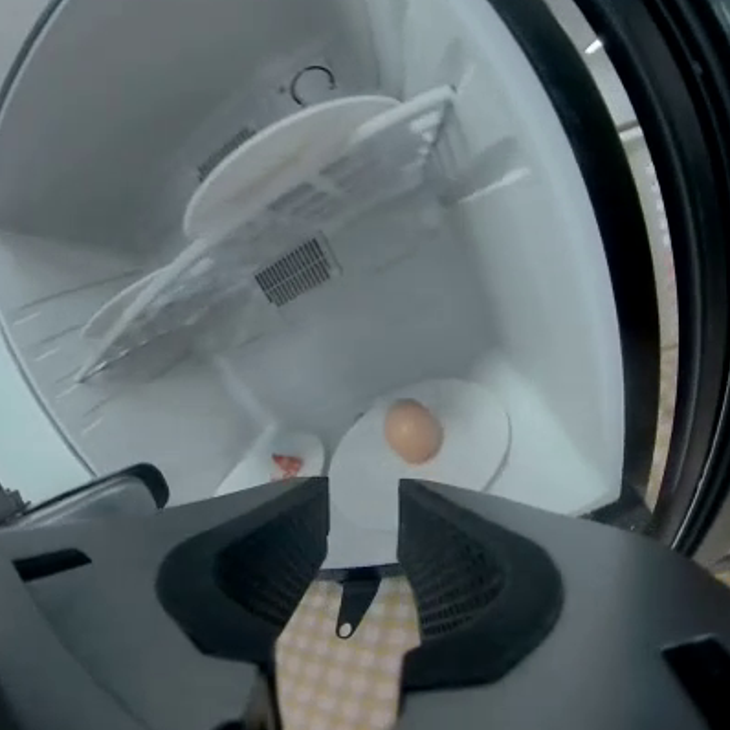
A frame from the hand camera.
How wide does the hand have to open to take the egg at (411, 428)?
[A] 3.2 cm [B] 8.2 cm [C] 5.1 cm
[C]
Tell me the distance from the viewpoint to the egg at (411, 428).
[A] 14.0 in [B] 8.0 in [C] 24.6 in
[B]
